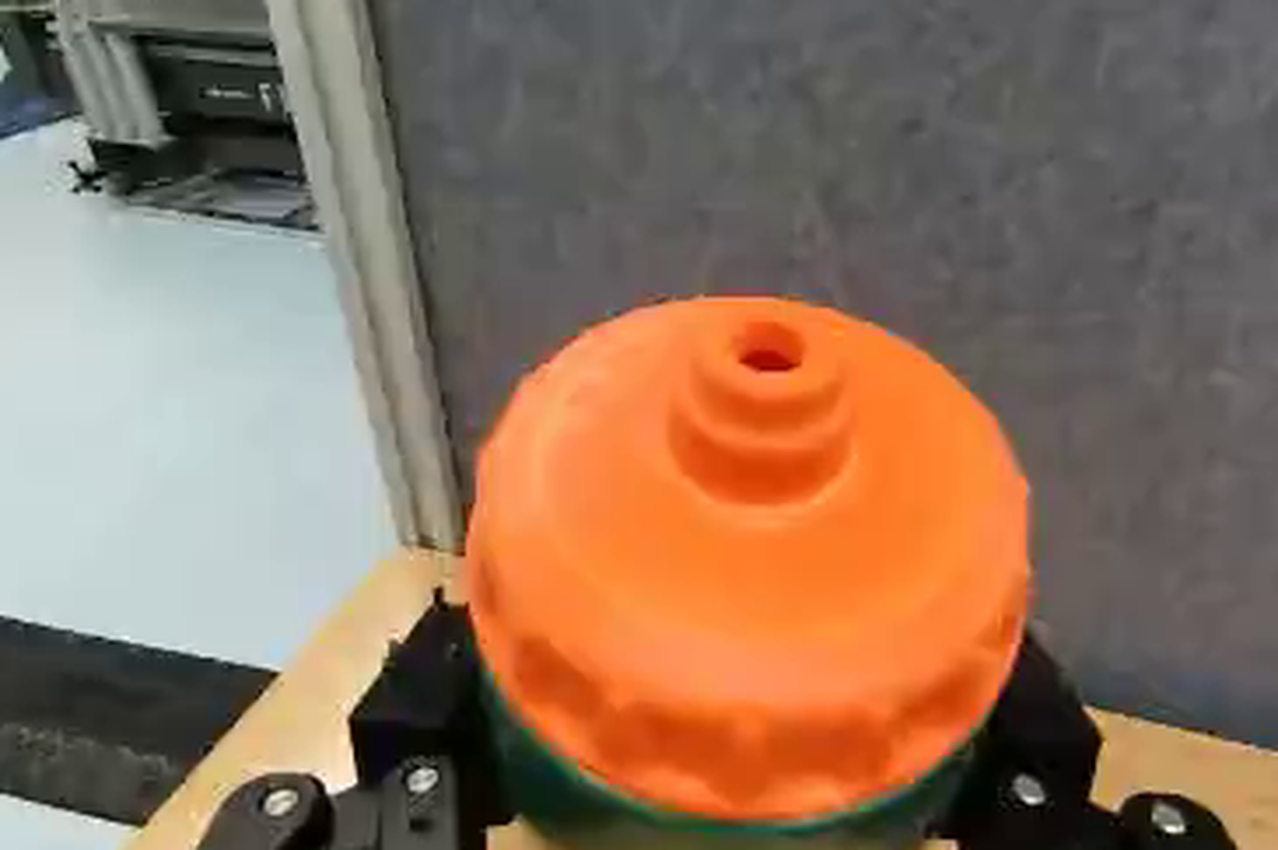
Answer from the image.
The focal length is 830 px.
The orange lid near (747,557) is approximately 6.4 cm in width.
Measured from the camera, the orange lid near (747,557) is 8.8 cm away.
